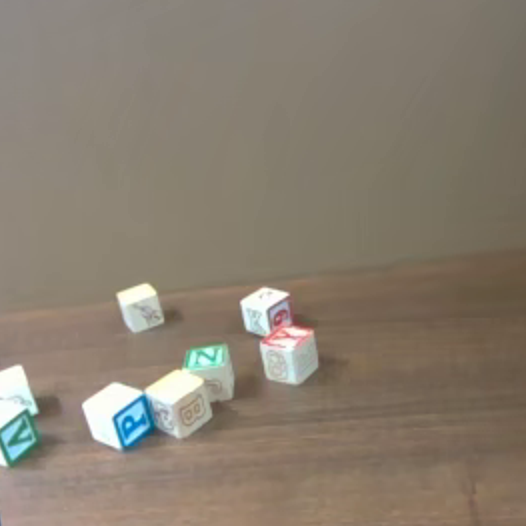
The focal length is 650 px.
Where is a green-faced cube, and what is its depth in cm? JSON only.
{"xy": [209, 363], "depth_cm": 45.5}
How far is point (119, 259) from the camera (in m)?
0.64
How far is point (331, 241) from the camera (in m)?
0.63
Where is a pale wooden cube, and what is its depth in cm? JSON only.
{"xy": [115, 411], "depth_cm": 41.8}
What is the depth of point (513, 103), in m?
0.57
